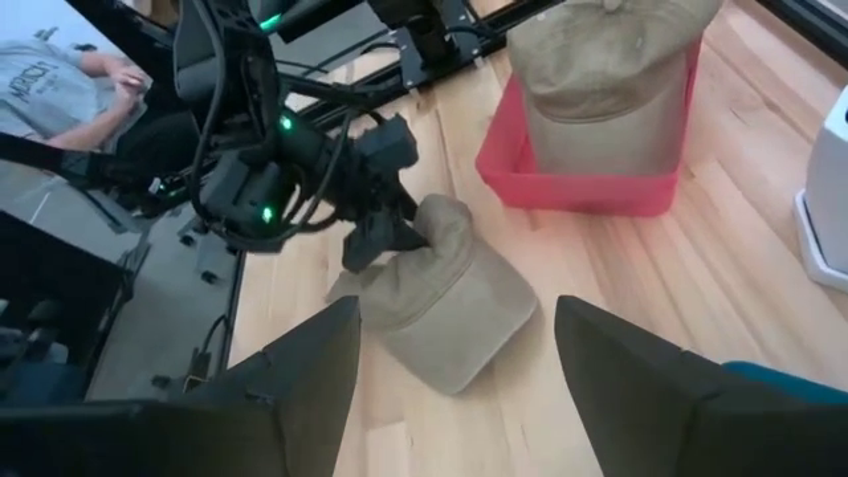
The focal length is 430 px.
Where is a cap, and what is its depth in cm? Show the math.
Location: (437, 284)
Opposite edges: (385, 349), (486, 243)
Apparent span = sqrt((486 - 385)^2 + (349 - 243)^2) = 146 px
Real span: about 14.5 cm
Depth = focal length * real span / apparent span = 430 * 14.5 / 146 = 42.7 cm
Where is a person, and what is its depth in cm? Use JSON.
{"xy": [66, 72], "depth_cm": 182.5}
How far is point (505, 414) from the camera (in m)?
0.367
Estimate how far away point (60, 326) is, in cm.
203.5
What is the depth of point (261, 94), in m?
0.320
